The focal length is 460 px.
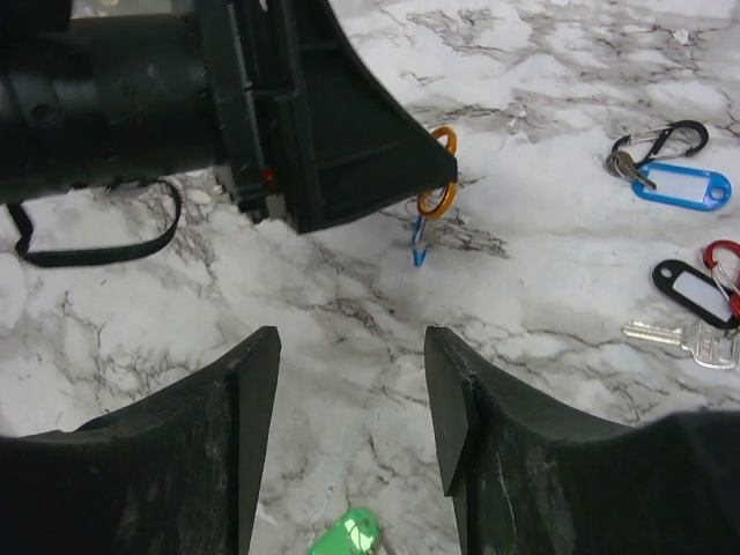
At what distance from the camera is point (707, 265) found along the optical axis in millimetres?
236

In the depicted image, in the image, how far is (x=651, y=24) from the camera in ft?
0.98

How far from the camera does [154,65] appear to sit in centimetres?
14.7

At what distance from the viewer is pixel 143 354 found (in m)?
0.32

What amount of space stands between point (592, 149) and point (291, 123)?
0.695 ft

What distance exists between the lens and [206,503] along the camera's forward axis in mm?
82

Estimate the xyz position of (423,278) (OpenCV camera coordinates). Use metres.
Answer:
(0.032, -0.001, 0.284)

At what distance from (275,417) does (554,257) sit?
0.635ft

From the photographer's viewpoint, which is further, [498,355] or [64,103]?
[498,355]

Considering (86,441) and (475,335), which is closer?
(86,441)

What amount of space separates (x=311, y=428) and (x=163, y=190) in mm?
231

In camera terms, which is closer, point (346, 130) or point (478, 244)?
point (346, 130)

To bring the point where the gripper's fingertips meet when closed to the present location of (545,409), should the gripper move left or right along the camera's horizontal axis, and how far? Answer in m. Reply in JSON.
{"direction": "right", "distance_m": 0.037}

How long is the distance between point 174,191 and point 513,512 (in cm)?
35.1

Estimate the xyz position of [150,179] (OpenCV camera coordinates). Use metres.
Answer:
(-0.084, -0.038, 0.172)

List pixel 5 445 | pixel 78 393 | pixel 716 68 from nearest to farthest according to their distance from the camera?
pixel 5 445
pixel 716 68
pixel 78 393

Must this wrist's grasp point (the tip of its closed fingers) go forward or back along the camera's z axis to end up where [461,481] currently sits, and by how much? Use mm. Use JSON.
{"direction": "back", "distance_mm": 51}

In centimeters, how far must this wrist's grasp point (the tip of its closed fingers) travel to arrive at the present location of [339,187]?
6.2

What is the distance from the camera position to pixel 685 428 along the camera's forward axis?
0.04m

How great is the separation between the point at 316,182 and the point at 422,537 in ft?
0.63

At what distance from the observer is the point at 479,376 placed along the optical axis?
0.10 m

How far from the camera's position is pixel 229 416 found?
9.6cm

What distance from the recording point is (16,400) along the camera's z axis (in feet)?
1.11

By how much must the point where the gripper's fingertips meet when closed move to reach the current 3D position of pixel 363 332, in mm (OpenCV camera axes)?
(1, 14, 133)

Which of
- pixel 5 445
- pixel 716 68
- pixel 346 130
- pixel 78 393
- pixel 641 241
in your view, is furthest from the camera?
pixel 78 393

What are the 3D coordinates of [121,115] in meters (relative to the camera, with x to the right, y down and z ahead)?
(-0.081, -0.053, 0.146)

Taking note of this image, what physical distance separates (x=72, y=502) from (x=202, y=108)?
137 mm
